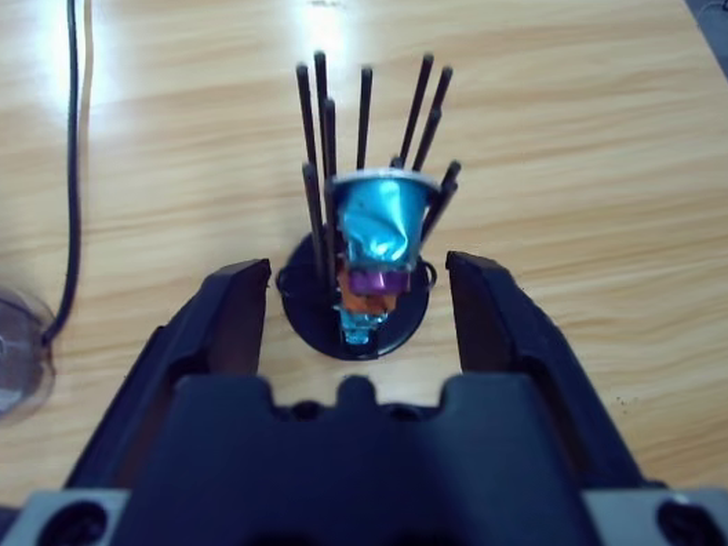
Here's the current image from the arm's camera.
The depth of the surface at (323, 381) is 28.8 centimeters.
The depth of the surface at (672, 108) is 37.7 centimeters.
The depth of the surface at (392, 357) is 29.6 centimeters.
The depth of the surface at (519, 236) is 33.2 centimeters.
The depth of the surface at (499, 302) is 8.9 centimeters.
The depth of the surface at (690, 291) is 32.7 centimeters.
